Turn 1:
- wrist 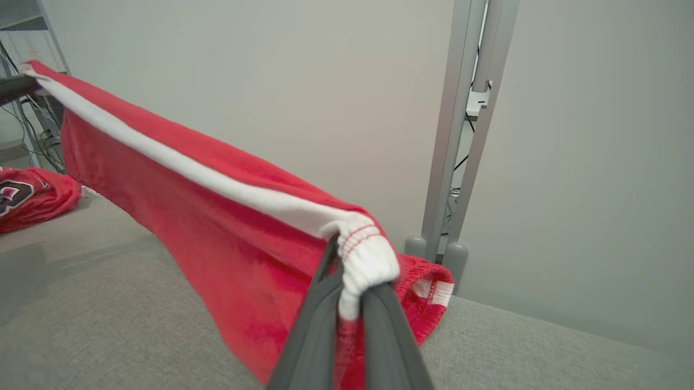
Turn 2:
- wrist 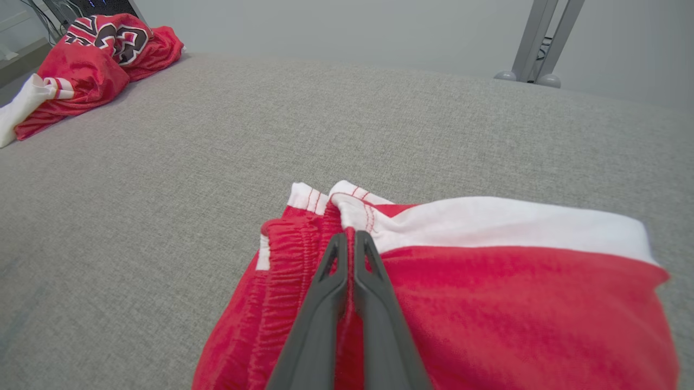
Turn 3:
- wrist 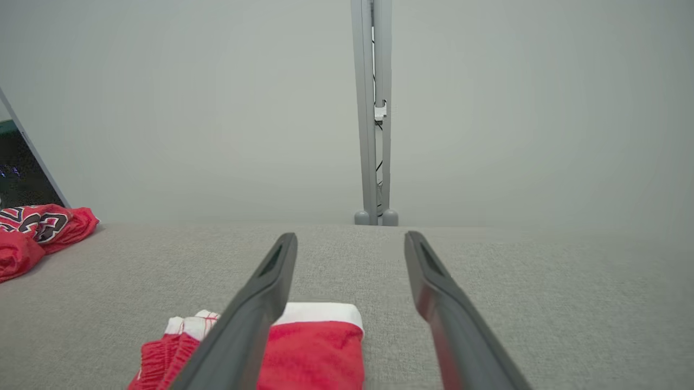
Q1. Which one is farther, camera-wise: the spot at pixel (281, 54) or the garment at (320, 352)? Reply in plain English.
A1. Given the spot at pixel (281, 54) and the garment at (320, 352), the farther one from the lens is the spot at pixel (281, 54).

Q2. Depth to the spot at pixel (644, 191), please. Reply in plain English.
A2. Seen from the camera, the spot at pixel (644, 191) lies at a depth of 558 mm.

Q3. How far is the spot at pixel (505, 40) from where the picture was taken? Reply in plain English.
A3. The camera depth at the spot at pixel (505, 40) is 477 mm.

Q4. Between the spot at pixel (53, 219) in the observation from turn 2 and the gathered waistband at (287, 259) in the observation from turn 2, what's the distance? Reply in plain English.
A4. From the spot at pixel (53, 219) in the observation from turn 2 to the gathered waistband at (287, 259) in the observation from turn 2 it is 199 mm.

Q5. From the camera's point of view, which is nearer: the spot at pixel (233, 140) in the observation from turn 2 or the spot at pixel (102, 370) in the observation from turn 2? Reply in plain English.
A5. From the camera's viewpoint, the closer of the spot at pixel (233, 140) in the observation from turn 2 and the spot at pixel (102, 370) in the observation from turn 2 is the spot at pixel (102, 370) in the observation from turn 2.

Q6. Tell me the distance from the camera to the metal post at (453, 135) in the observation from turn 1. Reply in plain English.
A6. The metal post at (453, 135) in the observation from turn 1 has a depth from the camera of 381 mm.

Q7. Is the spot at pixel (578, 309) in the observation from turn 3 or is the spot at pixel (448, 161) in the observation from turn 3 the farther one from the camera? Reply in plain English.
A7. Ranking the spot at pixel (578, 309) in the observation from turn 3 and the spot at pixel (448, 161) in the observation from turn 3 by depth, the farther comes out as the spot at pixel (448, 161) in the observation from turn 3.

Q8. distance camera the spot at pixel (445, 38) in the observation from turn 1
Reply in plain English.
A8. The distance from the camera to the spot at pixel (445, 38) in the observation from turn 1 comes out to 331 mm.

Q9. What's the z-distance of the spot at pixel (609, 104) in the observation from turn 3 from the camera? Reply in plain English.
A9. Relative to the camera, the spot at pixel (609, 104) in the observation from turn 3 sits at a depth of 495 mm.

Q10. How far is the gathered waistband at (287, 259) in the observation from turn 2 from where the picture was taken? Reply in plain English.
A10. Relative to the camera, the gathered waistband at (287, 259) in the observation from turn 2 sits at a depth of 107 mm.

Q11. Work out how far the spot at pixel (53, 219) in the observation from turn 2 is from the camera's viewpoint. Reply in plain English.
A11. Relative to the camera, the spot at pixel (53, 219) in the observation from turn 2 sits at a depth of 181 mm.

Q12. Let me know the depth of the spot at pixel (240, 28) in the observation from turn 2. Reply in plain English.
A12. The spot at pixel (240, 28) in the observation from turn 2 is at a depth of 641 mm.

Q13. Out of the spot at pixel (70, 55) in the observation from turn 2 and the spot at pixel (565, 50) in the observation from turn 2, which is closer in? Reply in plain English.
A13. Of the spot at pixel (565, 50) in the observation from turn 2 and the spot at pixel (70, 55) in the observation from turn 2, the one nearer the lens is the spot at pixel (70, 55) in the observation from turn 2.

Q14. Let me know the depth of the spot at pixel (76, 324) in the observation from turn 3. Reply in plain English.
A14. The spot at pixel (76, 324) in the observation from turn 3 has a depth from the camera of 247 mm.

